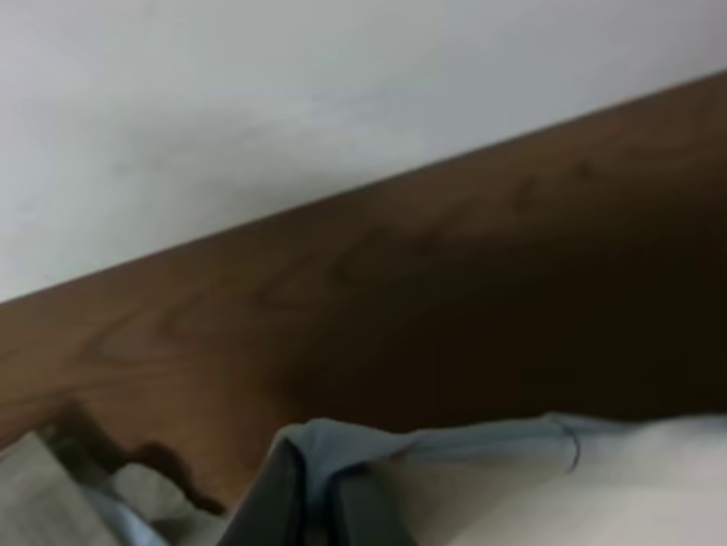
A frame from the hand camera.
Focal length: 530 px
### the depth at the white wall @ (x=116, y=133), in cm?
About 46.3 centimetres.

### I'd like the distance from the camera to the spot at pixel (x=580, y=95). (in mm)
About 681 millimetres.

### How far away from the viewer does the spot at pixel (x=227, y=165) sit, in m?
About 0.550 metres.

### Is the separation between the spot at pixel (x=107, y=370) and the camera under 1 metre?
Yes.

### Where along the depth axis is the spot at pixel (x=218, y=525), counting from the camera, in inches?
About 17.8 inches.

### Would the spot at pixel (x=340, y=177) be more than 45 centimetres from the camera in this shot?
Yes.

